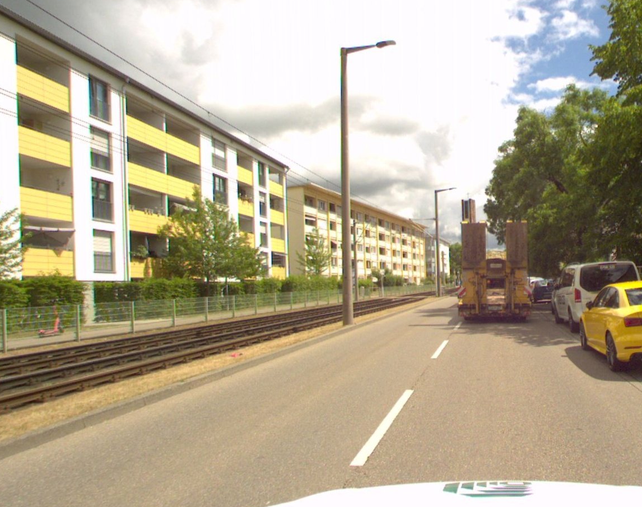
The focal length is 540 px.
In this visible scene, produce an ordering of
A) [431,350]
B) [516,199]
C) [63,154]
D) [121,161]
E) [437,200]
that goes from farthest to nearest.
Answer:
[437,200]
[121,161]
[63,154]
[516,199]
[431,350]

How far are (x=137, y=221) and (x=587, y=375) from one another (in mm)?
32902

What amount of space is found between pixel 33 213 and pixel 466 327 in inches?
870

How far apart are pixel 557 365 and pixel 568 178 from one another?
17841 millimetres

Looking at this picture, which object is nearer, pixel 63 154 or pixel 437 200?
pixel 63 154

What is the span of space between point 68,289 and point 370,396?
72.7 ft

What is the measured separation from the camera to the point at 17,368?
13.4 meters

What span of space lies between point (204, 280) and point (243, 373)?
34.3m

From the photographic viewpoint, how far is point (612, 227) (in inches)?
815

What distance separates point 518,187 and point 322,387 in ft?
57.0

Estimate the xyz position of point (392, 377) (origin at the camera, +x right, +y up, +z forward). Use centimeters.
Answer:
(115, -191, 846)

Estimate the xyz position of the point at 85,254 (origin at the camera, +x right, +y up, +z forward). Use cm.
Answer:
(-1133, -14, 3274)

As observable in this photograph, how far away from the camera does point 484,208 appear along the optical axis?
52552 millimetres

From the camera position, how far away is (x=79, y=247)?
32.4 m

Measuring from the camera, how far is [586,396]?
6146 millimetres

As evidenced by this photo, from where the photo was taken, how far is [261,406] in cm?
706

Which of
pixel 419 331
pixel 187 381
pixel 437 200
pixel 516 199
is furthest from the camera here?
pixel 437 200

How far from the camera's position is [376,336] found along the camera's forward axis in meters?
14.7

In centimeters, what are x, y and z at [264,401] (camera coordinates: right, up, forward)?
(-63, -187, 735)

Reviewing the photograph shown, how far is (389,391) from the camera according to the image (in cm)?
736

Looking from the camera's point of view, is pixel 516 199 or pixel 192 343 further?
pixel 516 199

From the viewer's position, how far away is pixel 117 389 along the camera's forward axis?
30.7ft
